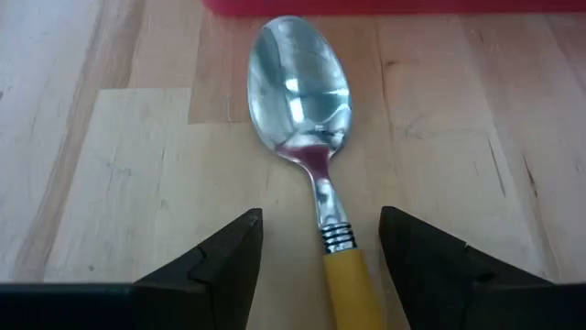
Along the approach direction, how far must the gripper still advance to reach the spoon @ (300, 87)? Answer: approx. 0.021 meters
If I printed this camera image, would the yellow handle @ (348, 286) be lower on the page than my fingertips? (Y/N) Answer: Y
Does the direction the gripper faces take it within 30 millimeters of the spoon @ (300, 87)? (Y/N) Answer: N
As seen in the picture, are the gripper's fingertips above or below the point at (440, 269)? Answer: above
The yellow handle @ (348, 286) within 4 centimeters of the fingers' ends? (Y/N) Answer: Y
